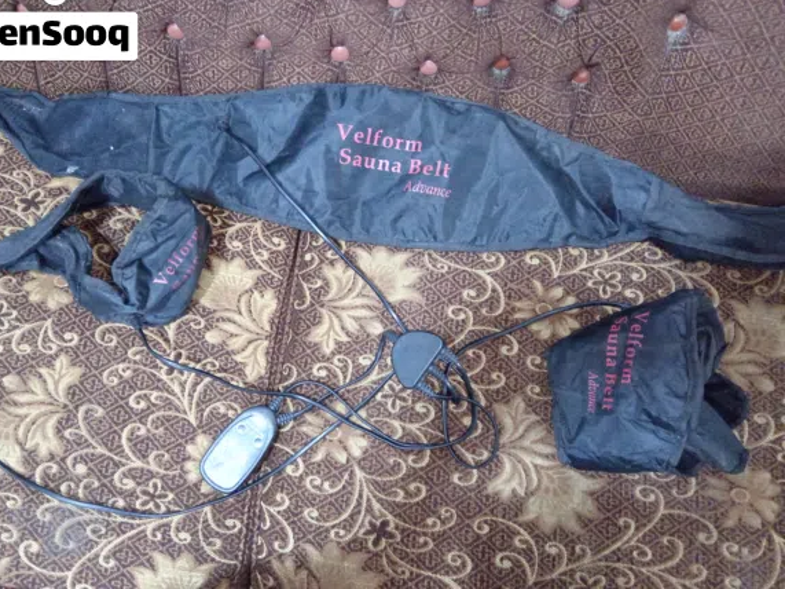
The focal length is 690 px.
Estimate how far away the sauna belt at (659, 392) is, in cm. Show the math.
Endpoints: (550, 396), (746, 397)
Real span ≈ 22.0 cm
Apparent span = √((746 − 550)² + (397 − 396)²) = 196 px
Depth = focal length × real span / apparent span = 690 × 22.0 / 196 = 77.4 cm
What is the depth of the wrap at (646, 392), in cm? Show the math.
Endpoints: (549, 391), (744, 392)
Real span ≈ 21.8 cm
Apparent span = √((744 − 549)² + (392 − 391)²) = 195 px
Depth = focal length × real span / apparent span = 690 × 21.8 / 195 = 77.1 cm
